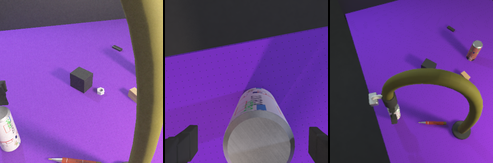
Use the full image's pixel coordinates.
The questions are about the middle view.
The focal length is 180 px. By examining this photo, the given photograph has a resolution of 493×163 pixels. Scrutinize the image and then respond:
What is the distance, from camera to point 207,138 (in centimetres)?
27.2

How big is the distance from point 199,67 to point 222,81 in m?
0.04

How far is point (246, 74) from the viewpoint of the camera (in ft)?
0.85

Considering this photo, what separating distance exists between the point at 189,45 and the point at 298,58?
2.808 feet

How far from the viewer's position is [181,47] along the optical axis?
100.6 cm

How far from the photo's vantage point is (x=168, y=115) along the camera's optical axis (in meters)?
0.27

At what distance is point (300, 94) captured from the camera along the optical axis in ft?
0.85

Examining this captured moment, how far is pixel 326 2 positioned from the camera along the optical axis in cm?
94.6

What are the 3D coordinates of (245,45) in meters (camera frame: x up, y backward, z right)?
(0.050, -0.256, -0.001)

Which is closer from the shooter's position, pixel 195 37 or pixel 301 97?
pixel 301 97

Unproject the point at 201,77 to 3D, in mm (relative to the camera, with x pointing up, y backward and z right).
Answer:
(6, -264, -64)

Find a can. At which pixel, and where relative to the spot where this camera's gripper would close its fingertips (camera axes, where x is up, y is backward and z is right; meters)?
(258, 131), offset (0.011, 0.018, 0.003)

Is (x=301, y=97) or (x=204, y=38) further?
(x=204, y=38)

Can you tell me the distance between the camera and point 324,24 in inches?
37.68

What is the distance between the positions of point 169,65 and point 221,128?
0.12 meters

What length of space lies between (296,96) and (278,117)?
13.7cm

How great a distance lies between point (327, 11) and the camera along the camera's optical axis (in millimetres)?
950
